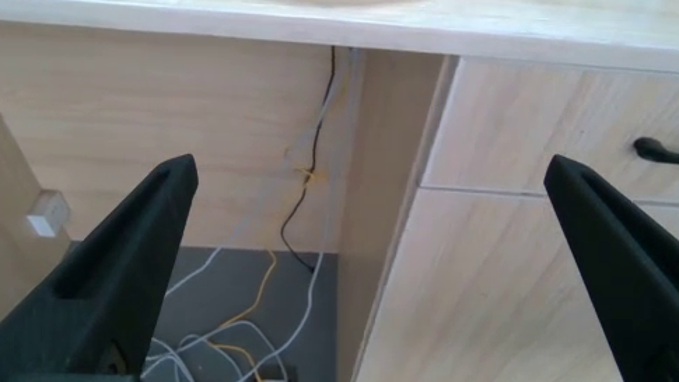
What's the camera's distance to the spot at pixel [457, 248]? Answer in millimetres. about 480 mm
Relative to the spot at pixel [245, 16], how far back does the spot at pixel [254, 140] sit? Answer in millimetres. about 641 mm
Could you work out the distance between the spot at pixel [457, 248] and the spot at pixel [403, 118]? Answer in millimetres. about 146 mm
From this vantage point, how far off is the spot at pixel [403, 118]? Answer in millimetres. about 472 mm
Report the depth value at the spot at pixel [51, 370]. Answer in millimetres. about 67 mm
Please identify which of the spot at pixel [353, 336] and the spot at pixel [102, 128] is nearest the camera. the spot at pixel [353, 336]
